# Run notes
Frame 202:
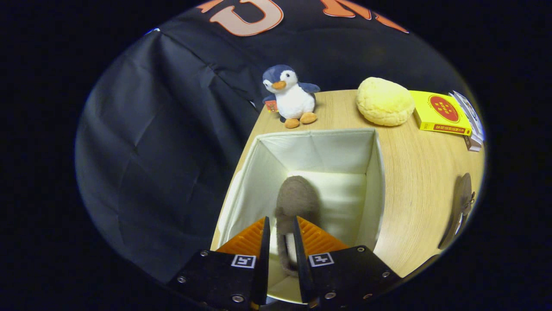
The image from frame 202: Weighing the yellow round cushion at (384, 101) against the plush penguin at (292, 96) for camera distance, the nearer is the yellow round cushion.
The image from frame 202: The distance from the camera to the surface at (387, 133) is 11.5 in.
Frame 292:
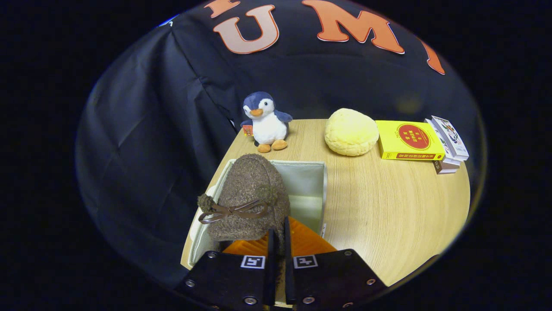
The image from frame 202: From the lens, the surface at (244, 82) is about 26.0 in away.
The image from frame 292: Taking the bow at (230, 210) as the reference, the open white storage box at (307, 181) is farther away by 5.9 in.
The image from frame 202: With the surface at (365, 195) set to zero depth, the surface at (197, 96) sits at 14.0 in.
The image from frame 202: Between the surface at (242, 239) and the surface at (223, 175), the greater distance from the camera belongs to the surface at (223, 175).
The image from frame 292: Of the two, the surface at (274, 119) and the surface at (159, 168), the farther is the surface at (159, 168).
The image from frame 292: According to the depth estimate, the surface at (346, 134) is 13.8 in from the camera.
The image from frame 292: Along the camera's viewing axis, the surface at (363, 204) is 12.0 in out.
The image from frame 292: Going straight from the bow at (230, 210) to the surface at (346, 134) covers 13.7 in.
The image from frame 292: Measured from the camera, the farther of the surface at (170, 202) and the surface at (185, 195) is the surface at (185, 195).
